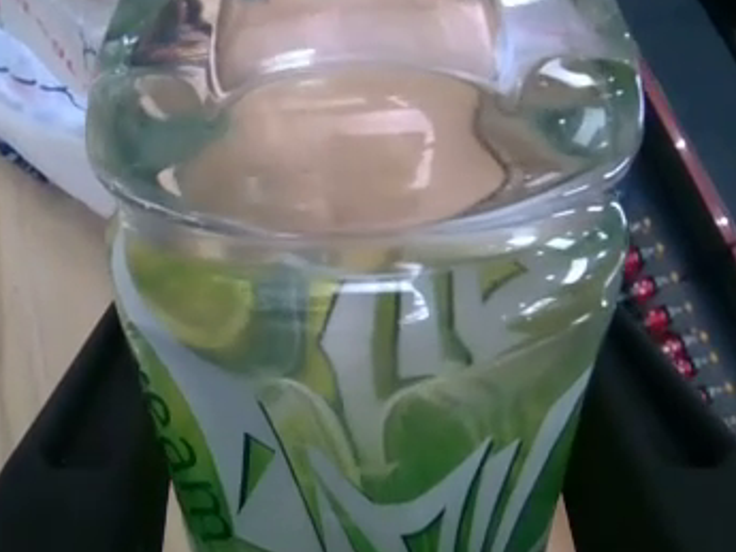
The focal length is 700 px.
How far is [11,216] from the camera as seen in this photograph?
0.272 m

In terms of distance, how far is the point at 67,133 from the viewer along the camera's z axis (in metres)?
0.270

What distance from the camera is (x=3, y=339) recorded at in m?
0.240

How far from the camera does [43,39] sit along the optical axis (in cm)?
35.5
